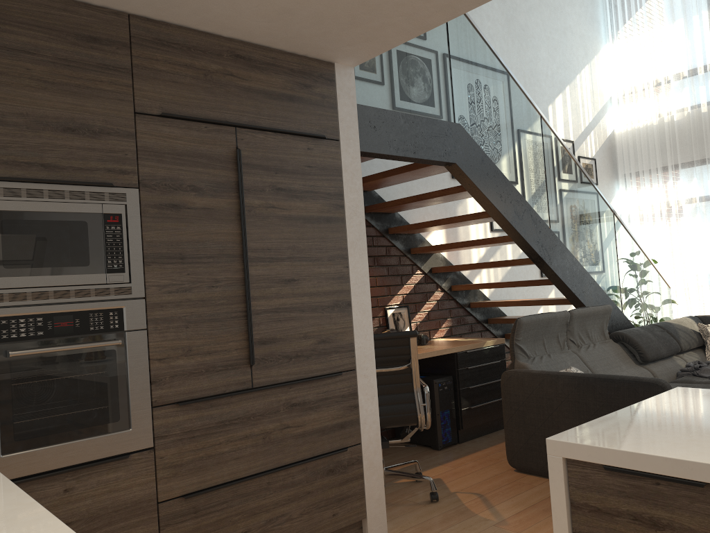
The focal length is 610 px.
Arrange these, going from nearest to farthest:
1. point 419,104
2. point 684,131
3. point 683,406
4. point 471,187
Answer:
point 683,406 → point 419,104 → point 471,187 → point 684,131

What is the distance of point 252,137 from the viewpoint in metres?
2.76

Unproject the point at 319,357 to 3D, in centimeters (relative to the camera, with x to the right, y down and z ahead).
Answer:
(-17, 43, 292)

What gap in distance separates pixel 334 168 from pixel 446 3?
92 cm

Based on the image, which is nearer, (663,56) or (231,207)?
(231,207)

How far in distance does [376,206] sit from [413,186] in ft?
2.18

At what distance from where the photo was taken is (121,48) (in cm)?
240

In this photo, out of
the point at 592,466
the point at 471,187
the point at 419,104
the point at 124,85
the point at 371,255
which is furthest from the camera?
the point at 371,255

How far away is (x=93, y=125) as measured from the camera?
2303 mm

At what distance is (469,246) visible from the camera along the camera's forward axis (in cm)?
486

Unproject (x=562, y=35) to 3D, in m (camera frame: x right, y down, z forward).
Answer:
(2.48, -2.76, 7.35)

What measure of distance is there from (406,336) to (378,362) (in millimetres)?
230

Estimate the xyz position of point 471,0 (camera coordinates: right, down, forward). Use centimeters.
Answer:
(48, -110, 253)

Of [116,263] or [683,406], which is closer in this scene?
[683,406]

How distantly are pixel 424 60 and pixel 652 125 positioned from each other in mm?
4897

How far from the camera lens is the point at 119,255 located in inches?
91.8

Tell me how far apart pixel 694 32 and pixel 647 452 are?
7.39 meters

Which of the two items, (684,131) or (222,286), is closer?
(222,286)

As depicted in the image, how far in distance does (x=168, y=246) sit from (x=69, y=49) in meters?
0.81

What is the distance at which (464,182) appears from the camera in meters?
4.08

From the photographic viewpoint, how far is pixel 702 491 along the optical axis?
4.14ft

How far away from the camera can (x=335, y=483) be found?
2921 millimetres

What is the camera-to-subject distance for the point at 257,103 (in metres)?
2.79
